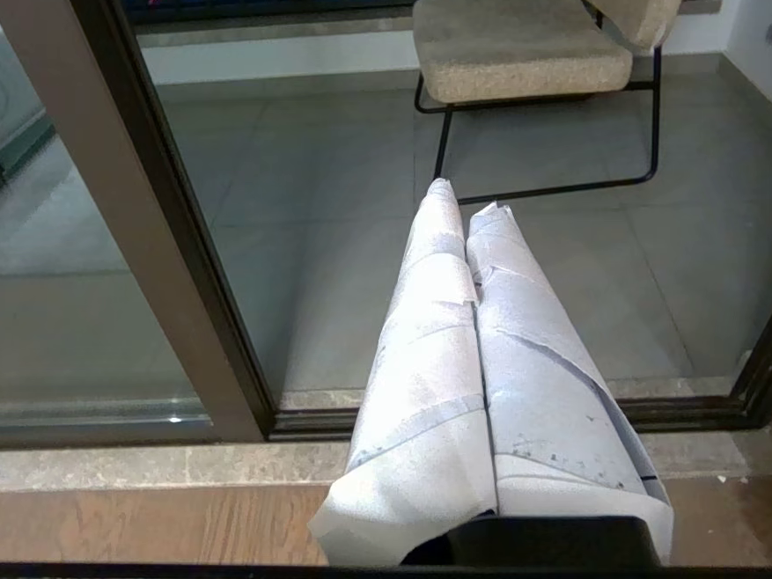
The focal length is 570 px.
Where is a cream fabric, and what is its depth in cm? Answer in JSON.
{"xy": [509, 45], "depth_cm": 152.1}
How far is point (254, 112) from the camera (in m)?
2.123
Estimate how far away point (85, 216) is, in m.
1.622
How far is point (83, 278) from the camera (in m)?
1.496
